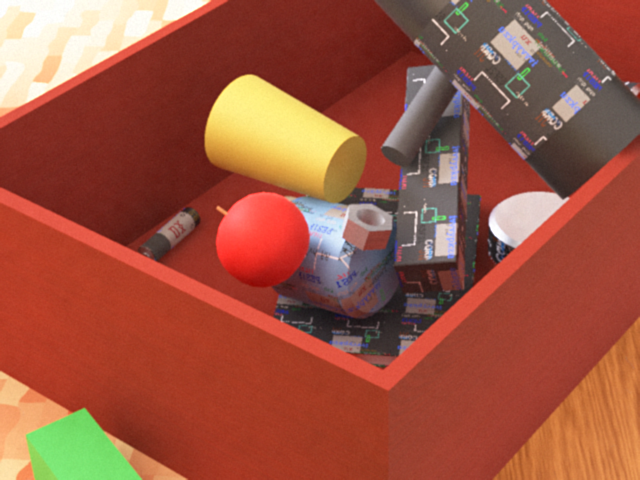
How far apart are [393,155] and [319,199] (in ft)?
0.215

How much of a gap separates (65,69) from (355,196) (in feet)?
1.308

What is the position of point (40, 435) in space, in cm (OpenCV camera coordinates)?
(-18.6, 13.0, 91.0)

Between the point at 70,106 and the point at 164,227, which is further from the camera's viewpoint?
the point at 164,227

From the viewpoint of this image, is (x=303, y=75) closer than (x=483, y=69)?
No

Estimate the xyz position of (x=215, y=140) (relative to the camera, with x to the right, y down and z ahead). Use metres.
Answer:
(-0.079, -0.076, 1.038)

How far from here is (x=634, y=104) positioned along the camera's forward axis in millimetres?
946

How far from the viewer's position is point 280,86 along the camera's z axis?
1246mm

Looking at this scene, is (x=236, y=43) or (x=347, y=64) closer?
(x=236, y=43)

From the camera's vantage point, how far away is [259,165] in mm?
1027

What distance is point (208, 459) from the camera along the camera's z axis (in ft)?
2.953

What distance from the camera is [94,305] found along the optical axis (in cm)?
89.5

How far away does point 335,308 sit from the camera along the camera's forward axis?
39.40 inches

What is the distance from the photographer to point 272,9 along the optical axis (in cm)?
119.6

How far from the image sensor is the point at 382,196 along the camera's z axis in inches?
46.25

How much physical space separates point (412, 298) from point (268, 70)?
0.282m

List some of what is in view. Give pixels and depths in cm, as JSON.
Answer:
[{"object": "nut", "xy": [367, 227], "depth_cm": 95.2}, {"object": "battery", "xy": [170, 234], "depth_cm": 113.1}]

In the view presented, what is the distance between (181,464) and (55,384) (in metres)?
0.122
